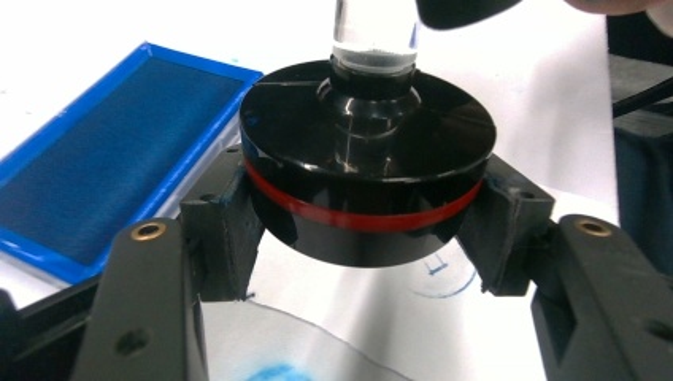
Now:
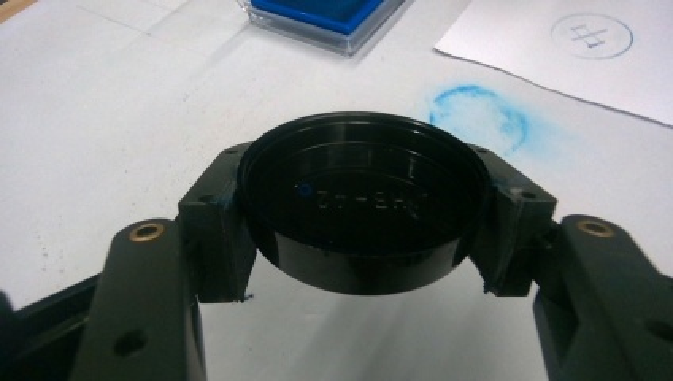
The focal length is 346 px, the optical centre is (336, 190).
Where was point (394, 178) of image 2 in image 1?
moved
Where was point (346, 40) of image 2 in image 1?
hidden
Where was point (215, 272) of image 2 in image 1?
on the gripper
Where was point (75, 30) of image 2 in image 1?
out of view
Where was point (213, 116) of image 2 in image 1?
out of view
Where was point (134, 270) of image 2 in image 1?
on the gripper
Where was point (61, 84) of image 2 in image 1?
out of view
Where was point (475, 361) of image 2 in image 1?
out of view
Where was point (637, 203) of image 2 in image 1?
out of view
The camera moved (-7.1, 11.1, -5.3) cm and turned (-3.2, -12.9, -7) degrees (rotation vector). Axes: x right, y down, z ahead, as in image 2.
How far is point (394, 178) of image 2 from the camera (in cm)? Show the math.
Match in image 1: it moved, so can't triangulate
Depth ≈ 9.6 cm
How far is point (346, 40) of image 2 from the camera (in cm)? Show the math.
Match in image 1: hidden, so can't triangulate
Depth ≈ 20.2 cm
